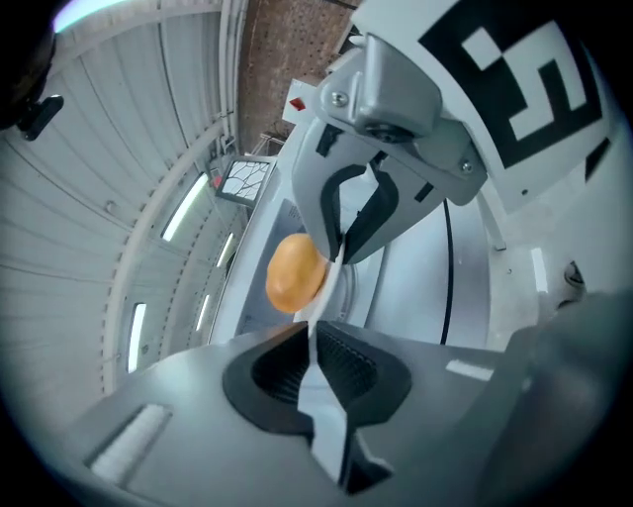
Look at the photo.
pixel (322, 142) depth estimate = 65 millimeters
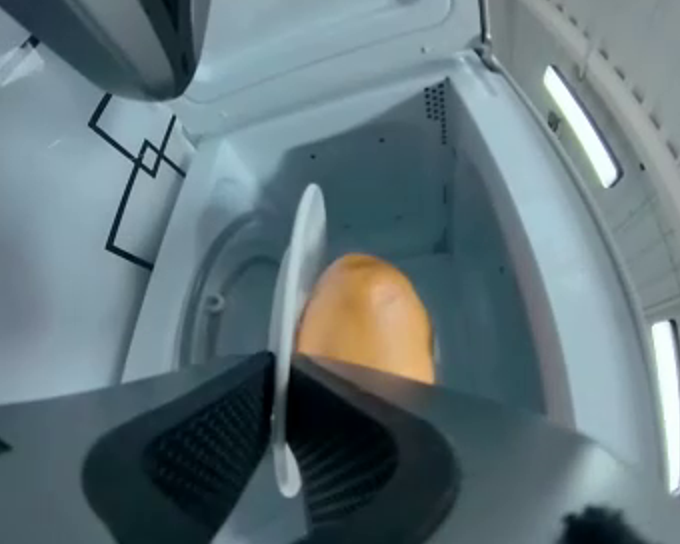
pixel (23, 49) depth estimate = 81 millimeters
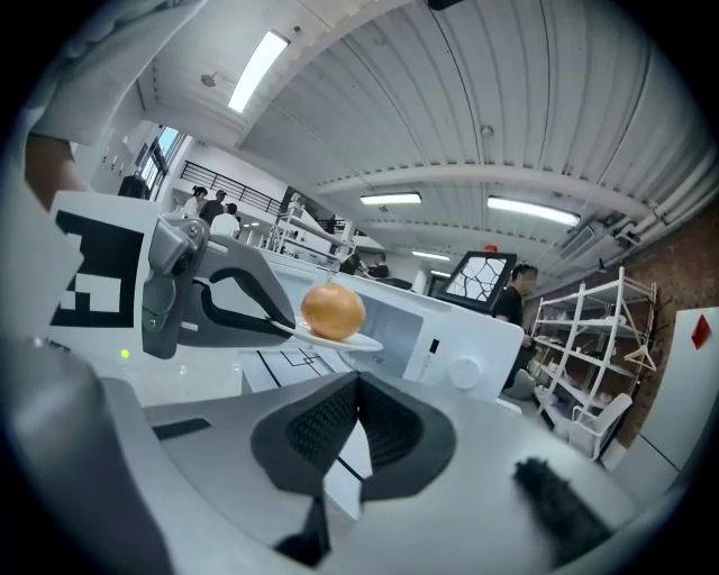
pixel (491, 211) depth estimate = 2363 millimeters
